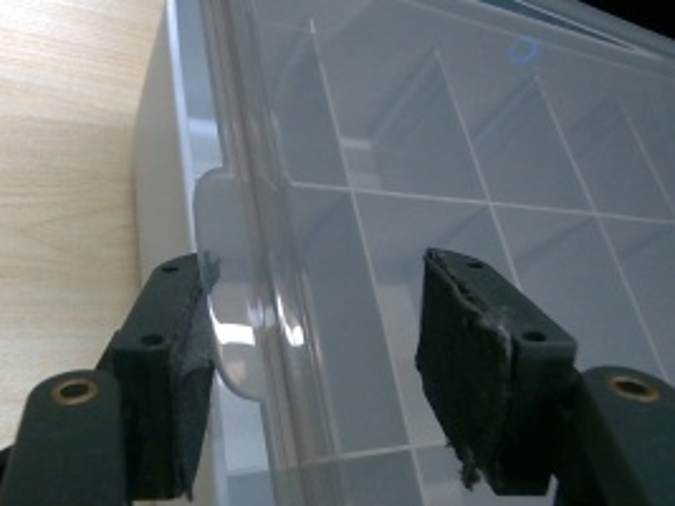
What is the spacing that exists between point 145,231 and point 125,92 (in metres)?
0.078

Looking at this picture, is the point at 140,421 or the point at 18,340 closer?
the point at 140,421

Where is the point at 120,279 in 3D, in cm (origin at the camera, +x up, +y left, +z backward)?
(-0.9, 7.8, -18.8)

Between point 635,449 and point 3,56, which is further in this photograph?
point 3,56

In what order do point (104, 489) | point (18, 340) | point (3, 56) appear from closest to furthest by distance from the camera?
point (104, 489) < point (18, 340) < point (3, 56)

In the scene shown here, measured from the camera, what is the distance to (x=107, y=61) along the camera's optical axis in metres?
0.224

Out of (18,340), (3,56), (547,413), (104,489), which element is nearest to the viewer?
(104,489)

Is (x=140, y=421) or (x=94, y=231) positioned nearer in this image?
(x=140, y=421)

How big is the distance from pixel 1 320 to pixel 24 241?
29 mm

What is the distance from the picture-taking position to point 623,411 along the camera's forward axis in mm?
66

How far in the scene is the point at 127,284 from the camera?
18.9cm

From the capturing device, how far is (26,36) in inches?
8.22

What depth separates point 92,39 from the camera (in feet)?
0.737

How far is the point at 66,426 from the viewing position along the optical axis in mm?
57

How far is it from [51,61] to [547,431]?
0.724ft

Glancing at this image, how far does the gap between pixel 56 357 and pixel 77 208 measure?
0.182ft

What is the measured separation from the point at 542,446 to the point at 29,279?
0.531ft

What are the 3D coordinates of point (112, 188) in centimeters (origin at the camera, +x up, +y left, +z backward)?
(2.5, 8.6, -20.1)

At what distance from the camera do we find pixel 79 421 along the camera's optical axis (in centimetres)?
5.8

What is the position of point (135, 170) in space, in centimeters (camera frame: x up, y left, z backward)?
(3.1, 7.5, -19.7)

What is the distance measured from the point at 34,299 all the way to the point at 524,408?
15.7 cm

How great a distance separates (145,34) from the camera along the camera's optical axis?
24.0 cm

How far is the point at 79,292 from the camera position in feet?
0.587
